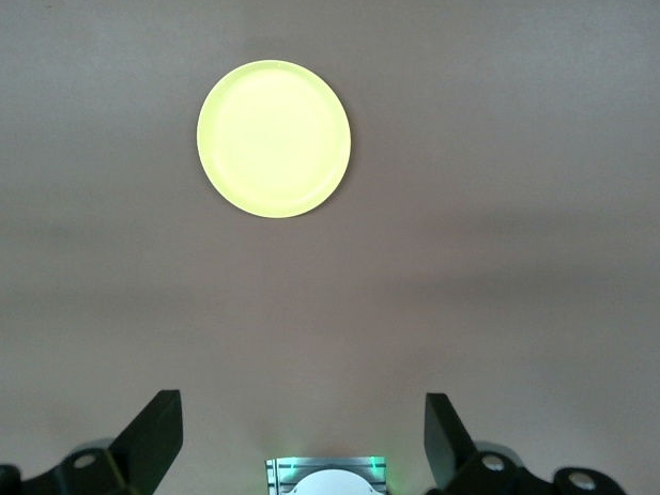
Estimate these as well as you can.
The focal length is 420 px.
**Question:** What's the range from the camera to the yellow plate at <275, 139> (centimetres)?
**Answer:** ~51.2 centimetres

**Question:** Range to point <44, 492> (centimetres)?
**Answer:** ~10.0 centimetres

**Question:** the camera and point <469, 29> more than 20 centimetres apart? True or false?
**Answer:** true

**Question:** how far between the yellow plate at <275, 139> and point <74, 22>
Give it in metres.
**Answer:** ~0.262 metres

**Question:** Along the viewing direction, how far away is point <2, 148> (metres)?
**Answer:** ~0.522 metres

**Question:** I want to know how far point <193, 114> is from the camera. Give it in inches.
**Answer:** ~20.0 inches

